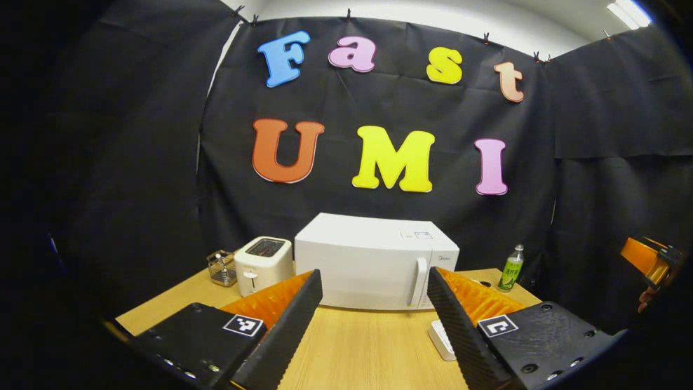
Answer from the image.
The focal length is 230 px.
**Can you tell how far the spot at (313,160) is from the camera? A rough figure will do. Tell me briefly.**
Depth: 89 cm.

**Would you say the spot at (218,95) lies more than 200 cm from where the camera is? Yes or no?**
No

**What depth does the camera see the spot at (501,164) at? A rough figure will do. Tell me briefly.**
About 83 cm from the camera.

**What's the z-distance of the spot at (563,162) from the camera? A rough figure will do. Tell me briefly.**
The depth is 70 cm.

